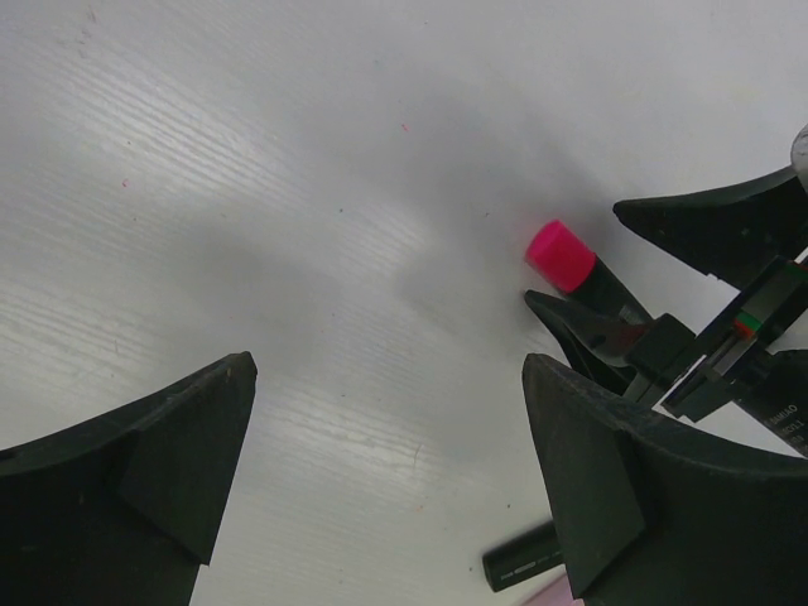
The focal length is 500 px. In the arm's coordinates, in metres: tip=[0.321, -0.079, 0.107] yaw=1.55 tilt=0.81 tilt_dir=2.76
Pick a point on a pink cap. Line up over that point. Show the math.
Pink cap: pixel (557, 253)
Going straight down, the gripper lands at: (326, 317)
Error right in the picture ≈ 0.119 m
Error up in the picture ≈ 0.028 m
Picture right, in the arm's axes = (cos(yaw), sin(yaw)) = (cos(1.55), sin(1.55)) = (0.021, 1.000)
Picture up, in the arm's axes = (-sin(yaw), cos(yaw)) = (-1.000, 0.021)
Move = error right × picture right + error up × picture up = 0.119 × (0.021, 1.000) + 0.028 × (-1.000, 0.021) = (-0.026, 0.120) m
Target = tip + move = (0.321, -0.079) + (-0.026, 0.120) = (0.295, 0.041) m
Length of the move = √((-0.026)² + 0.120²) = 0.123 m
Lined up before moving (within 0.02 m)? 0.123 ≥ 0.02, so no
